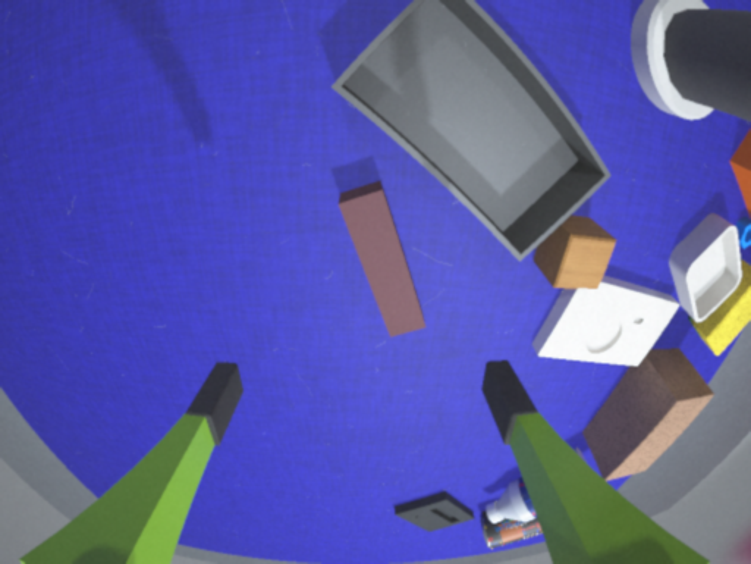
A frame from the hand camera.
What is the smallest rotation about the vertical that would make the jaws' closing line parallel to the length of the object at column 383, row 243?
72 degrees.
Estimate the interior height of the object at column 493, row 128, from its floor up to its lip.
3.2 cm.
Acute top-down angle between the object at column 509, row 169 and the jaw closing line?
42 degrees.
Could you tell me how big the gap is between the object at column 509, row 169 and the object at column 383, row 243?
2.6 cm.
